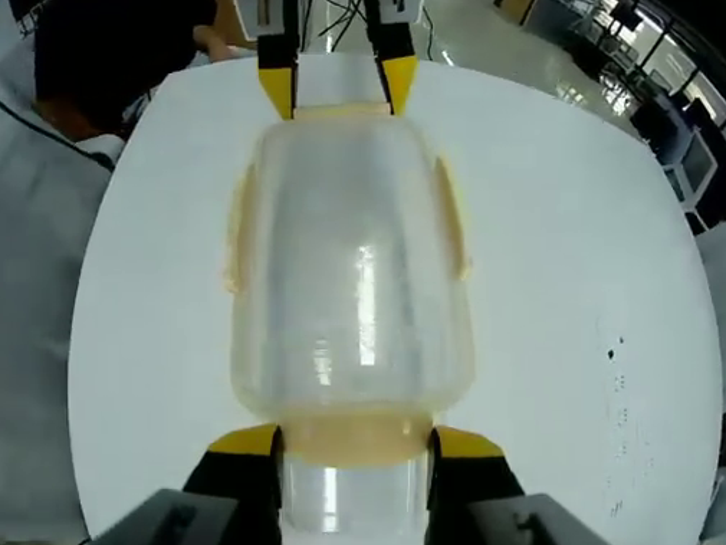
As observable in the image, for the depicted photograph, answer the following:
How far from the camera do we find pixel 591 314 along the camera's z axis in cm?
27.4

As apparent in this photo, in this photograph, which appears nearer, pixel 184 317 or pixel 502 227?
pixel 184 317

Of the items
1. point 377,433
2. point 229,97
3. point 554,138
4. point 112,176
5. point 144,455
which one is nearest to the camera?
point 377,433

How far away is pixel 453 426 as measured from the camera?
0.708ft

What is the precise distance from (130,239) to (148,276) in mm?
56

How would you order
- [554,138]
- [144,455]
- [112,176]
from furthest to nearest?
[554,138]
[112,176]
[144,455]

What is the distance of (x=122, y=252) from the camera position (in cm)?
23.4

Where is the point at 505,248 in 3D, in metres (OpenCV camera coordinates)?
(0.147, -0.026, 0.287)

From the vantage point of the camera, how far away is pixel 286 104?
16.7 centimetres

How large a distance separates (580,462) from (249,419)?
0.33 meters

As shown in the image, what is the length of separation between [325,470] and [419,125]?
0.38 metres

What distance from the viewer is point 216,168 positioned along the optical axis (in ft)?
0.93

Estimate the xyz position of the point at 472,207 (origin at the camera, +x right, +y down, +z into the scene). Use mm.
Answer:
(116, -69, 301)

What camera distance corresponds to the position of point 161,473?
0.547ft

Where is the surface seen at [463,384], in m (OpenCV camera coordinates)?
(0.084, 0.093, 0.230)

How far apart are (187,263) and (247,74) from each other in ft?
1.03

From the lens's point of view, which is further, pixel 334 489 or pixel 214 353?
pixel 214 353

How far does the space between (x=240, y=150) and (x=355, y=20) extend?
2.42 m

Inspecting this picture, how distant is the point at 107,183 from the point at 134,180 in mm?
58

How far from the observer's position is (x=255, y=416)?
0.659ft

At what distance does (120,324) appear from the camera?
0.21 m

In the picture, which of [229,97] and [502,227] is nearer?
[502,227]

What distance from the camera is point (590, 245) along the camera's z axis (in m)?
0.31
